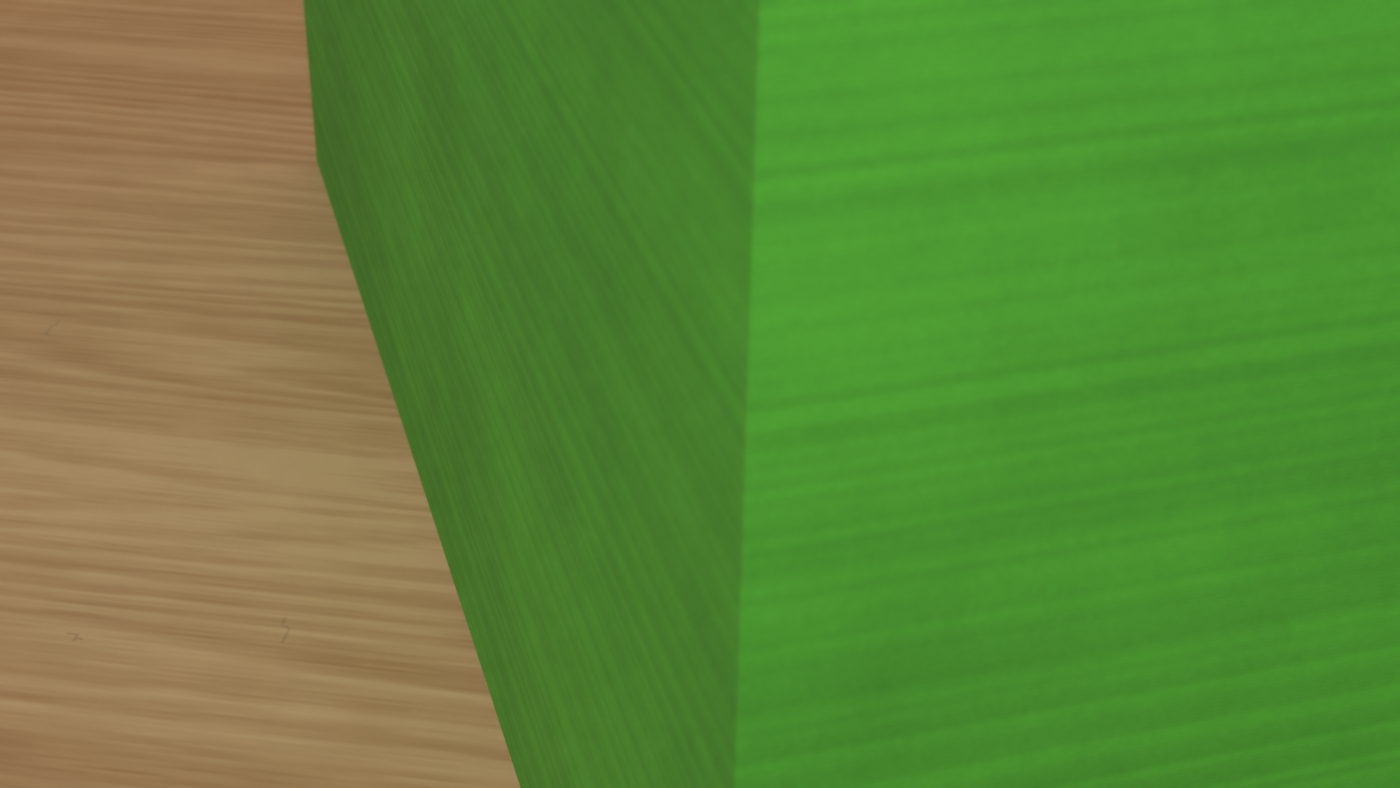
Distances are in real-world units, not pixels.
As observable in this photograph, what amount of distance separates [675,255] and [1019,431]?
0.041 meters

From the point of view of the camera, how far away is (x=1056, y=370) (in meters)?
0.221

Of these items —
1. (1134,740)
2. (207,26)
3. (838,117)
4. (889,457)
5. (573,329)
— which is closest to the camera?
(838,117)

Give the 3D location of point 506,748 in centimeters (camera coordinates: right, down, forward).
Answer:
(-3.6, 6.7, 40.6)

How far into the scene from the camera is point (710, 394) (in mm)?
226

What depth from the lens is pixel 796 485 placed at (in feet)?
0.720

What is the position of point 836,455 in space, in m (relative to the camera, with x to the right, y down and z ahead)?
(0.014, 0.006, 0.219)

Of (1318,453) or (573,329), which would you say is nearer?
(1318,453)

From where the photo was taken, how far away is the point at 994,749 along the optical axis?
0.810 ft

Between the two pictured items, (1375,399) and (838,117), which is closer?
(838,117)

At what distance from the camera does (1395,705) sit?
0.263m

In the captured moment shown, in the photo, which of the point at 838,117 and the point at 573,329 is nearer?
the point at 838,117

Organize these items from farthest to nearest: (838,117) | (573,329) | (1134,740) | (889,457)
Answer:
(573,329) > (1134,740) > (889,457) > (838,117)

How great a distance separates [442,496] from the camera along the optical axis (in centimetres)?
44.9

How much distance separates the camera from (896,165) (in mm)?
203

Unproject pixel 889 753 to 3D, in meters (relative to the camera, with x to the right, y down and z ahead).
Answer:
(0.021, 0.040, 0.243)

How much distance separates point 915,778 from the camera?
24.6 cm

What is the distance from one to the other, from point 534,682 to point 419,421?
118 millimetres

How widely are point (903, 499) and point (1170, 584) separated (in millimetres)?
37

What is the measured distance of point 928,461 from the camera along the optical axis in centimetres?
22.3

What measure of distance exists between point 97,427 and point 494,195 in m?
0.197

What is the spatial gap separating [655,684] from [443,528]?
0.623 feet
